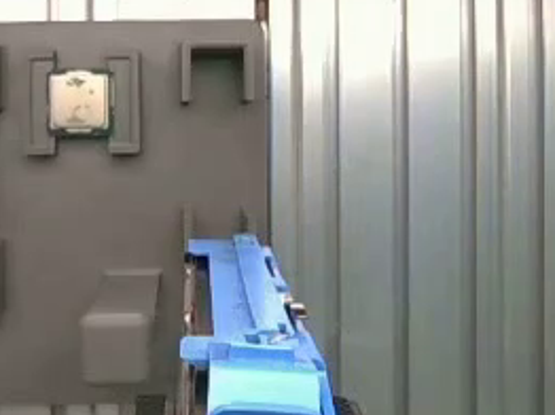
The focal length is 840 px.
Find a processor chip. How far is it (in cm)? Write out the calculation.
Position in the image: (83, 102)
Opposite edges: (80, 70), (80, 134)
Apparent size = 134 - 70 = 64 px
Real size ≈ 3.5 cm
Depth = focal length × real size / apparent size = 840 × 3.5 / 64 = 45.9 cm
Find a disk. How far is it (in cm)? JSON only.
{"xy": [248, 337], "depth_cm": 15.6}
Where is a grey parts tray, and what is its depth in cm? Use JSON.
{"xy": [155, 204], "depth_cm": 47.2}
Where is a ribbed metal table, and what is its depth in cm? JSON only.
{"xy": [539, 227], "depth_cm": 48.4}
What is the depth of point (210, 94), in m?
0.474
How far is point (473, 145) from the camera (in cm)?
48.4
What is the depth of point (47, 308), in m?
0.472
